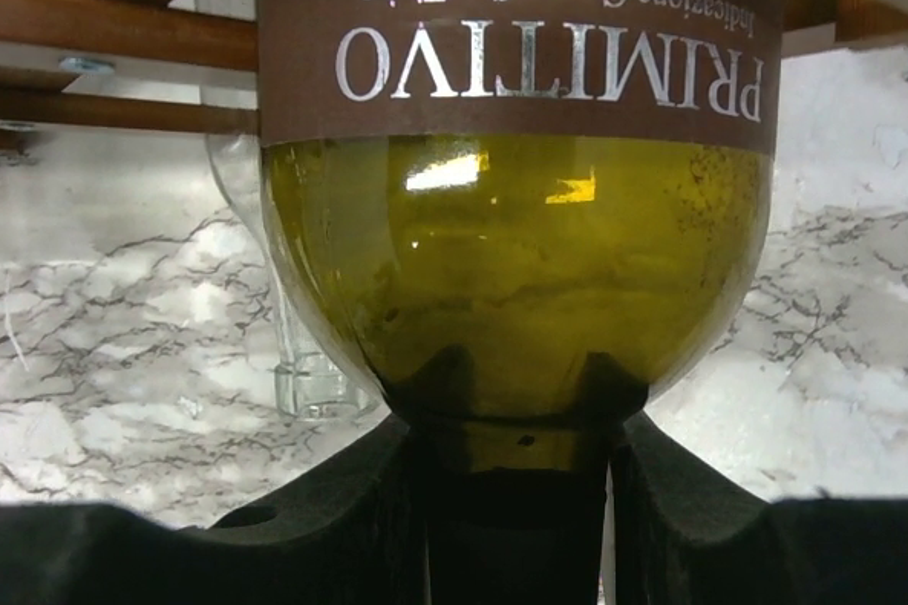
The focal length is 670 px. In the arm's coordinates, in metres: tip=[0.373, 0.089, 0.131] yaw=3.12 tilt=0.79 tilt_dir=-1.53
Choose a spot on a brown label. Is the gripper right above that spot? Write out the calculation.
Brown label: at (441, 31)
Where the gripper would land: (528, 387)
Error right in the image ~ -0.001 m
Error up in the image ~ 0.056 m
Image right, in the arm's axes = (cos(yaw), sin(yaw)) = (cos(3.12), sin(3.12)) = (-1.000, 0.022)
Image up, in the arm's axes = (-sin(yaw), cos(yaw)) = (-0.022, -1.000)
Move = error right * image right + error up * image up = -0.001 * (-1.000, 0.022) + 0.056 * (-0.022, -1.000) = (0.000, -0.056) m
New position = tip + move = (0.373, 0.089) + (0.000, -0.056) = (0.373, 0.033) m
Length of the move = sqrt(0.000**2 + (-0.056)**2) = 0.056 m
Lined up (within 0.02 m)? 0.056 >= 0.02, so no
